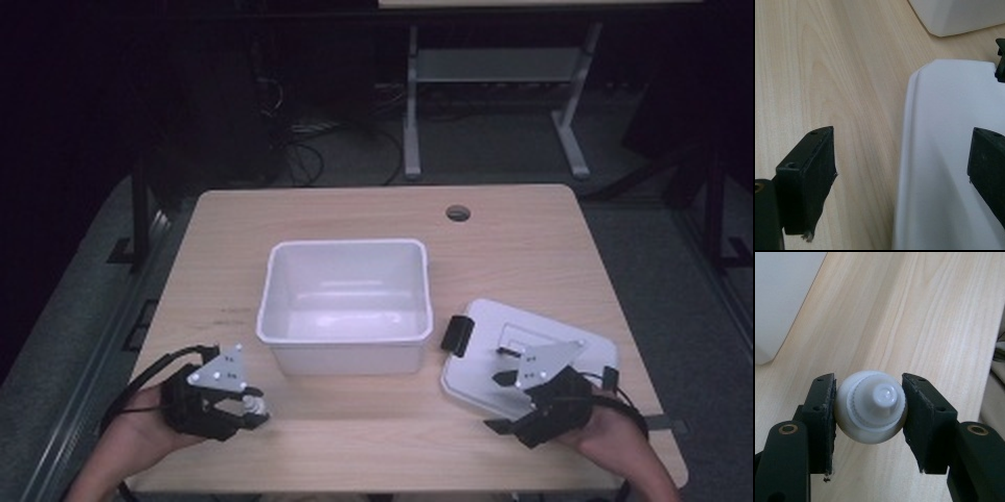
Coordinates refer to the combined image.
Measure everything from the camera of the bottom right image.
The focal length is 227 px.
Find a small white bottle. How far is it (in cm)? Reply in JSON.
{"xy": [870, 406], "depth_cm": 8.2}
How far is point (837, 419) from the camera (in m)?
0.092
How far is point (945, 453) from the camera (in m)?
0.076
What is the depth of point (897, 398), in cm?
8.3
